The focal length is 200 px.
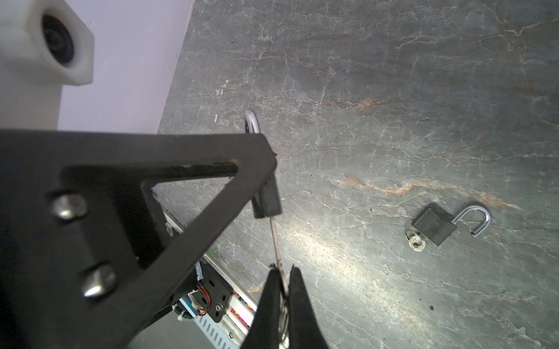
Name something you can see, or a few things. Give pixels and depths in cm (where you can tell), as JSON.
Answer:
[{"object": "thin silver key", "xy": [275, 242]}, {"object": "held padlock", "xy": [270, 199], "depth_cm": 8.4}]

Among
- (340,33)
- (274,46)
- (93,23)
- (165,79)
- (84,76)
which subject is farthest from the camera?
(165,79)

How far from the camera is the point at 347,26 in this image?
277mm

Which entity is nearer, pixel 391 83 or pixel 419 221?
pixel 419 221

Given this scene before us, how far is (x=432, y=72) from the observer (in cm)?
23.2

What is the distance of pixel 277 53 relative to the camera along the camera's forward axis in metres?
0.33

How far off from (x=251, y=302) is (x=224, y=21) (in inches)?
19.46

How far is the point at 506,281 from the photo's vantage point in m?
0.20

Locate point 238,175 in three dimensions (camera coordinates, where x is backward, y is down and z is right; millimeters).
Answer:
(-75, 3, -17)

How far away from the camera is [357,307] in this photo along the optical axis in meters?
0.26

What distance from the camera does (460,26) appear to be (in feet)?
0.73

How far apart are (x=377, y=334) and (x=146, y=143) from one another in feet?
1.07

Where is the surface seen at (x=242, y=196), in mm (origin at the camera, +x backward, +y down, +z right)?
(-74, 10, -15)

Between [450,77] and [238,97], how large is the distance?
1.009 feet

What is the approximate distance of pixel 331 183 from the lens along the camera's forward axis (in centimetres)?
28.3

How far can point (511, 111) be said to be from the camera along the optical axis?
0.20m

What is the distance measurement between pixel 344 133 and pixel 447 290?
0.21m
